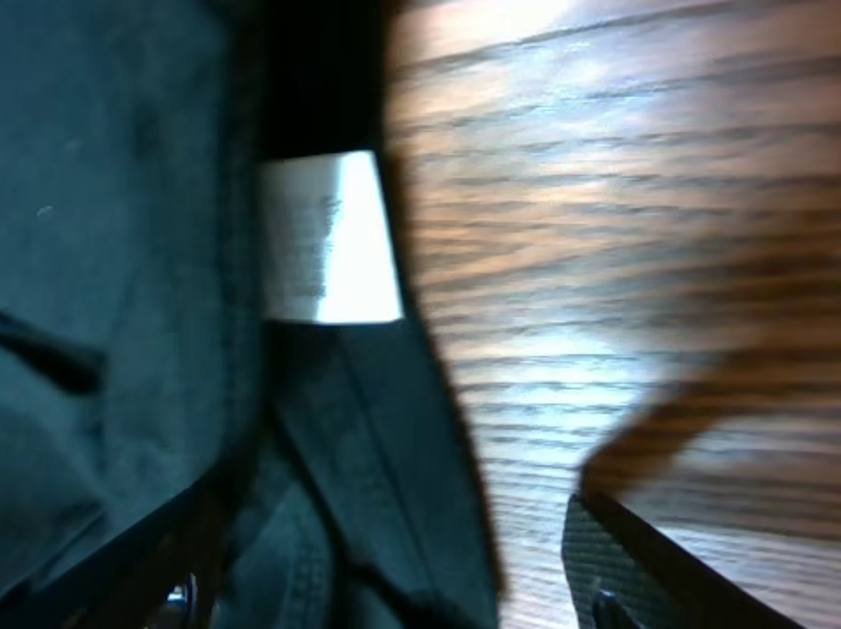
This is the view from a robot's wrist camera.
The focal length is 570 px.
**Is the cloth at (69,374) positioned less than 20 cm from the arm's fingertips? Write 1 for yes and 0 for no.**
1

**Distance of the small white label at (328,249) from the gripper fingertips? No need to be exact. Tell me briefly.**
The small white label at (328,249) lies roughly 2 in from the fingertips.

